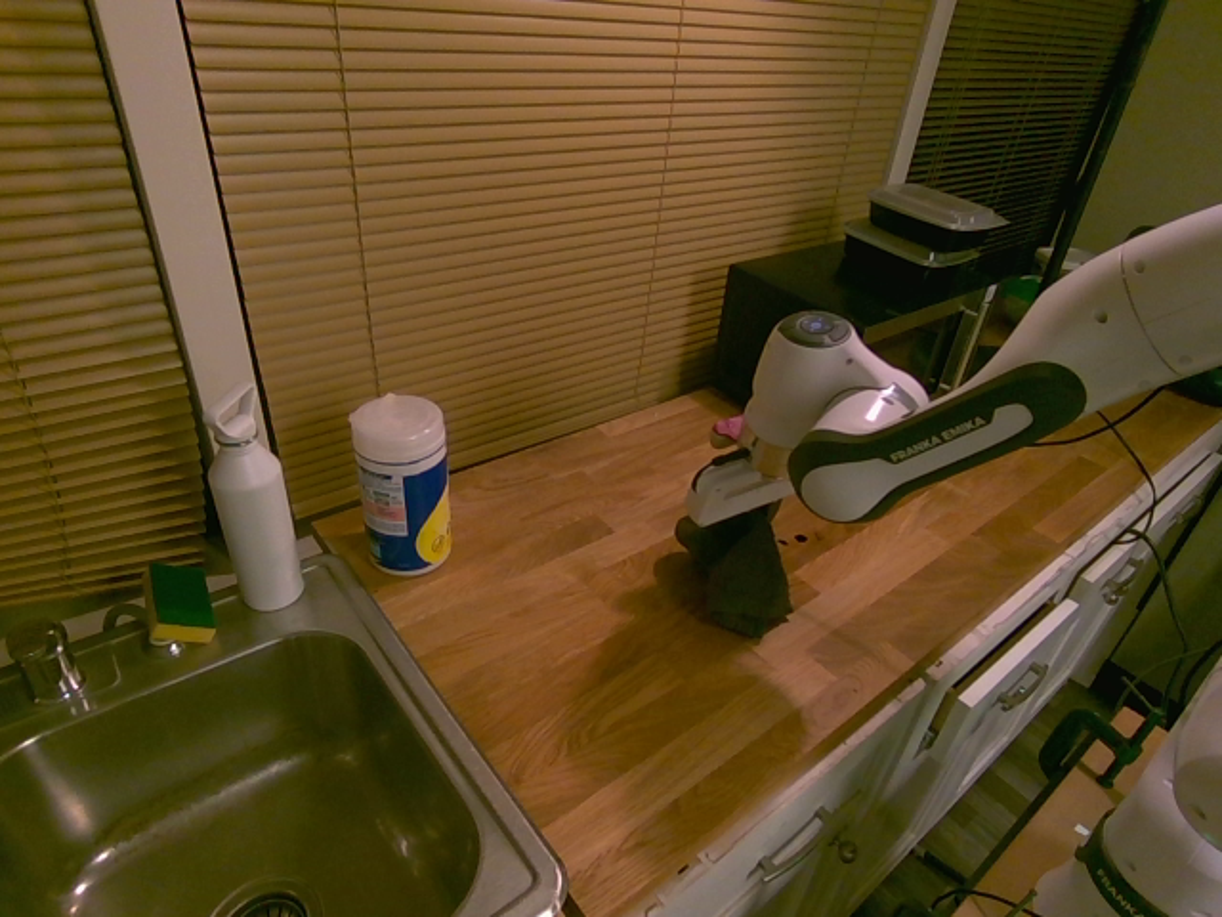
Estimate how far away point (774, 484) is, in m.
0.887
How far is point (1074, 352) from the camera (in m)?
0.557
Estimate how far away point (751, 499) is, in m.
0.889
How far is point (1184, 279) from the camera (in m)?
0.511
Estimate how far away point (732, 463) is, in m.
0.843
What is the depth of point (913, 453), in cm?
63.4
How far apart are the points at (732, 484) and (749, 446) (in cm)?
4.7
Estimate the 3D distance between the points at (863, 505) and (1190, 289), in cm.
28.2
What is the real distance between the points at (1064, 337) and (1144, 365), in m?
0.056
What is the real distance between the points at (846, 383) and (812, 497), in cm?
12.5
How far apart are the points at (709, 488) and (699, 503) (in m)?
0.029
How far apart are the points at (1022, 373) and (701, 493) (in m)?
0.368
